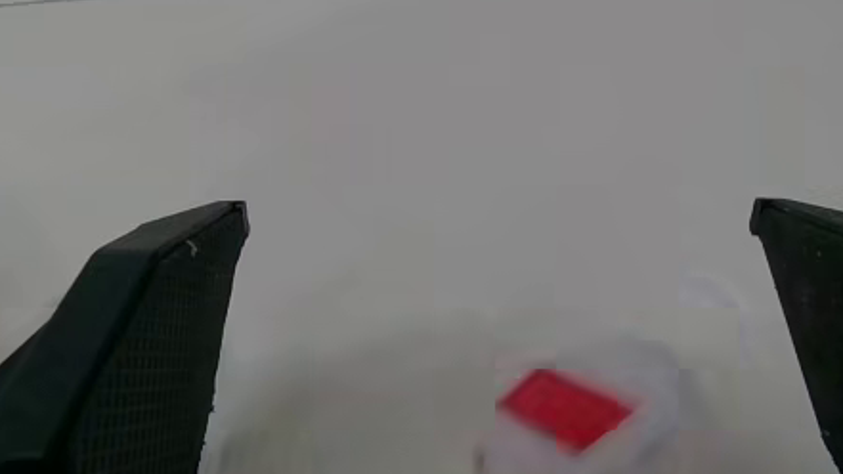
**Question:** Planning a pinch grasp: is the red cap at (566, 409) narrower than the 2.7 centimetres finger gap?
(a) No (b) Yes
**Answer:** b

